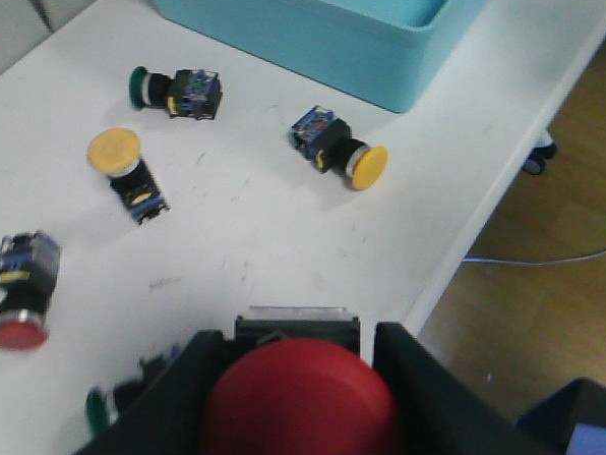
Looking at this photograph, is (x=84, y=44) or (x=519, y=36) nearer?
(x=519, y=36)

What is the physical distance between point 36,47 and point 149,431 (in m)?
0.56

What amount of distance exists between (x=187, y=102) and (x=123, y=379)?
0.751 feet

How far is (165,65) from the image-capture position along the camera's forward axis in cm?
48.7

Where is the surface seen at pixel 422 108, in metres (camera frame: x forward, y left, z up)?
(0.424, -0.103, 0.102)

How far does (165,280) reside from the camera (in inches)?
14.86

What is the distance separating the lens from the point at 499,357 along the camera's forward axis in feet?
3.41

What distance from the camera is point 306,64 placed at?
44.0cm

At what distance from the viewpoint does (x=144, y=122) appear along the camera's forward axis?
0.46 m

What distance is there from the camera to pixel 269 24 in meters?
0.42

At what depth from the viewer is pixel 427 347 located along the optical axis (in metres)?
1.07

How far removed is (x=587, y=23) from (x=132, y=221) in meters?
0.43

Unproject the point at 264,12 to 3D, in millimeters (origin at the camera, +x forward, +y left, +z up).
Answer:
(411, 32, 179)

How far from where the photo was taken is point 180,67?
1.584 feet

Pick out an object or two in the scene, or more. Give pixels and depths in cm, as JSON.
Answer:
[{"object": "red button", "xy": [302, 411], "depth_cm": 8.1}]

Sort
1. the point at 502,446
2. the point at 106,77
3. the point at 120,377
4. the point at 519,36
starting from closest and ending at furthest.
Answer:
the point at 502,446, the point at 120,377, the point at 519,36, the point at 106,77

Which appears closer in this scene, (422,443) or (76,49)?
(422,443)
